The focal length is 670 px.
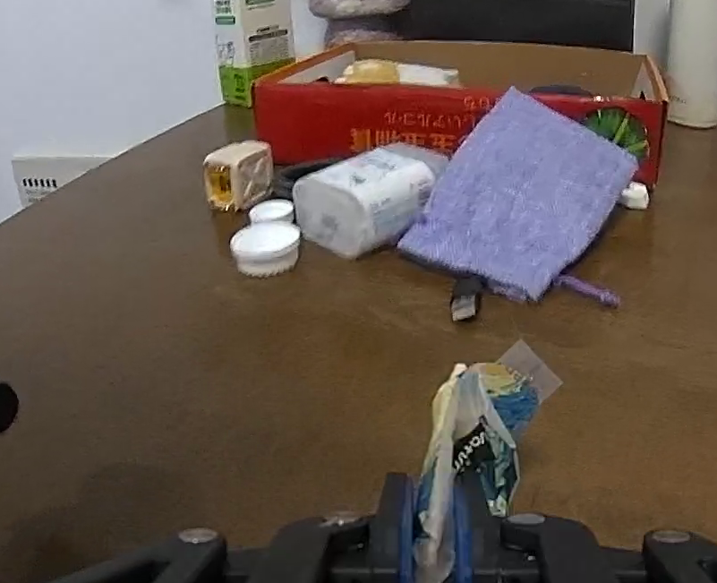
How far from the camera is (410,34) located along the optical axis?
796 millimetres

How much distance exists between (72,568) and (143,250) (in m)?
0.267

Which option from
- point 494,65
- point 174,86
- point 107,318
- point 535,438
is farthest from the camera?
point 174,86

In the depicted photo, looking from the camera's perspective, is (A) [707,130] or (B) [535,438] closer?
(B) [535,438]

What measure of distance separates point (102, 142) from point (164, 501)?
3.713ft

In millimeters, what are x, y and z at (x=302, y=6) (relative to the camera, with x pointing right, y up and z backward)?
(-87, 404, -885)

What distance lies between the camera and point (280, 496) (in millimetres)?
240

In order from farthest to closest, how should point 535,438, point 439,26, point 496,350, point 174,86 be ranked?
point 174,86
point 439,26
point 496,350
point 535,438

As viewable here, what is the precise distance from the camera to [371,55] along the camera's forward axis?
0.716 meters

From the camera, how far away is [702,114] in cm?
61.4

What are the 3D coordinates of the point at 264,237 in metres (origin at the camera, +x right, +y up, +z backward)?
(-0.057, 0.032, -0.398)

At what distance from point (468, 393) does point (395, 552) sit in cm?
4.9

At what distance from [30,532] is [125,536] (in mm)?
43

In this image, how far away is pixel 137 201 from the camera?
0.531 metres

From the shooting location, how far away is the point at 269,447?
264mm

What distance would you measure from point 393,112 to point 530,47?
9.61 inches

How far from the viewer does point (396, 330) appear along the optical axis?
0.329m

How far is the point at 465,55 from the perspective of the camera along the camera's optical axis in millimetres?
681

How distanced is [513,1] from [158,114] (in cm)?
68.6

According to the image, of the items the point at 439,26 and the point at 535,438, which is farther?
the point at 439,26

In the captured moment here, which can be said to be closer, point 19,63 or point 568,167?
point 568,167

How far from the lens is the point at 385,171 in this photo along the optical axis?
403mm

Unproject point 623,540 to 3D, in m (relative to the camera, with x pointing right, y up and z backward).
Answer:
(0.090, -0.085, -0.204)
